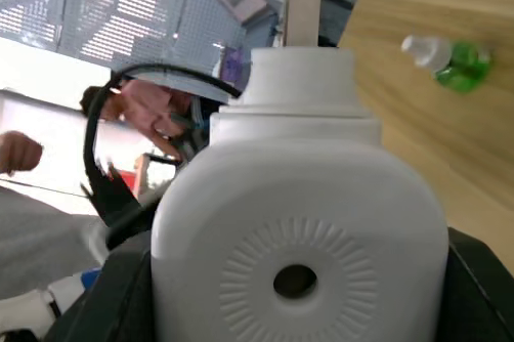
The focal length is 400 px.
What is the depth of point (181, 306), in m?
0.075
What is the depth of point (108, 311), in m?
0.064
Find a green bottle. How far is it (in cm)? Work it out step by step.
Pixel: (459, 63)
Opposite edges: (436, 80), (451, 42)
Size in pixels = √((451 - 436)² + (80 - 42)²) = 41 px
Real size ≈ 3.5 cm
Distance = focal length · real size / size in pixels = 400 · 3.5 / 41 = 34.1 cm
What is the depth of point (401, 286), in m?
0.073
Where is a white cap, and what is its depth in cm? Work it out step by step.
Pixel: (431, 51)
Opposite edges: (404, 52), (451, 56)
Size in pixels = √((451 - 404)² + (56 - 52)²) = 47 px
Real size ≈ 4.2 cm
Distance = focal length · real size / size in pixels = 400 · 4.2 / 47 = 35.7 cm
